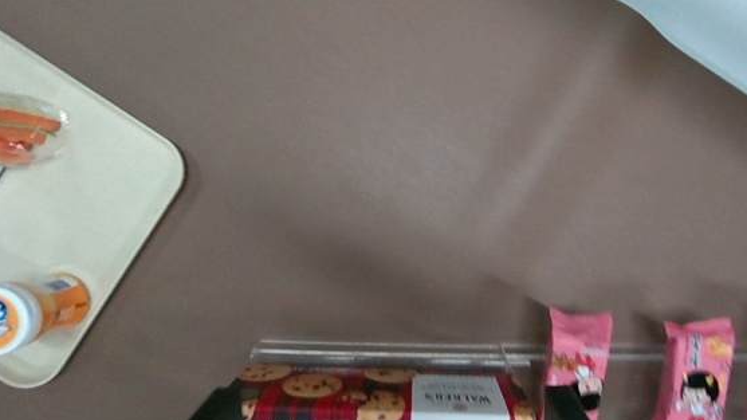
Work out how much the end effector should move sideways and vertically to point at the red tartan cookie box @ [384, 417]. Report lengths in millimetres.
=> Left 26 mm and down 123 mm
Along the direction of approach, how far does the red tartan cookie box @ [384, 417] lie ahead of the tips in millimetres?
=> 208 mm
